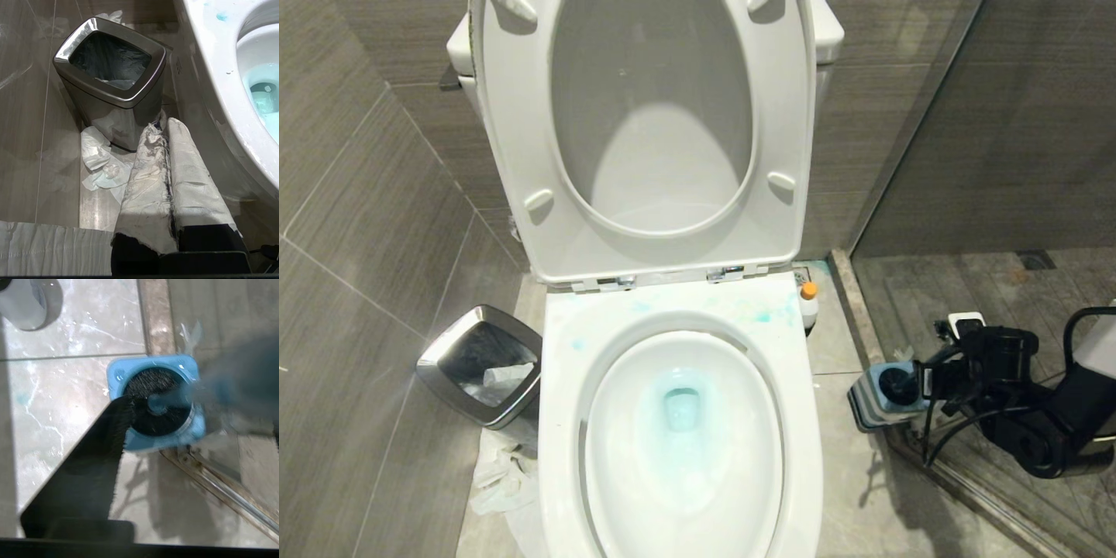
Prompt: how far apart the spot at pixel [60, 377] and the spot at pixel [135, 372]
Measure in cm. Reply in plain English.
Response: The spot at pixel [135, 372] lies at a distance from the spot at pixel [60, 377] of about 20.8 centimetres.

Prompt: is the spot at pixel [163, 361] further away than 20 centimetres from cam
(Y/N)
Response: Y

Prompt: How far from the camera would you say the spot at pixel [13, 373] is, in cm? Reply in plain English.
Response: The z-distance from the camera to the spot at pixel [13, 373] is 43.2 centimetres.

Prompt: The spot at pixel [135, 372] or the spot at pixel [114, 342]: which one is nearer the camera? Reply in plain English.
Response: From the camera's viewpoint, the closer of the spot at pixel [135, 372] and the spot at pixel [114, 342] is the spot at pixel [135, 372].

Prompt: More than 80 centimetres between the camera and the spot at pixel [60, 377]? (Y/N)
Response: N

Prompt: Please report the distance between the lens and the spot at pixel [6, 354]. Measure in cm. Reply in plain English.
Response: The distance between the lens and the spot at pixel [6, 354] is 43.0 centimetres.

